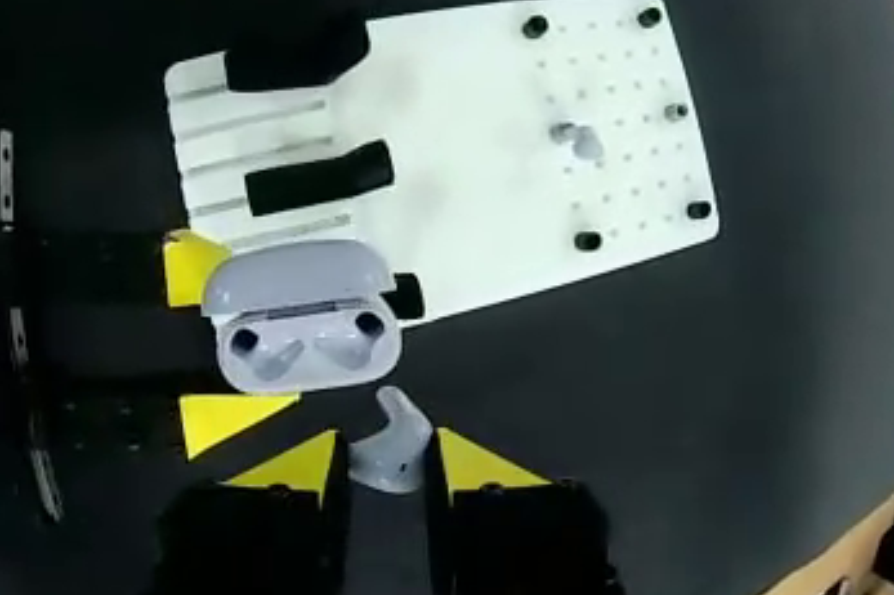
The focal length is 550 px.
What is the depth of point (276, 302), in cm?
12.9
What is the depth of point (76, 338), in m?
0.255
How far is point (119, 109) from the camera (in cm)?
25.7
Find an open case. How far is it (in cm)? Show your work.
Location: (300, 336)
Edge pixels: (215, 331), (388, 302)
Apparent size = √((388 − 215)² + (331 − 302)²) = 175 px
Physical size ≈ 4.7 cm
Distance from the camera = focal length × physical size / apparent size = 550 × 4.7 / 175 = 14.8 cm
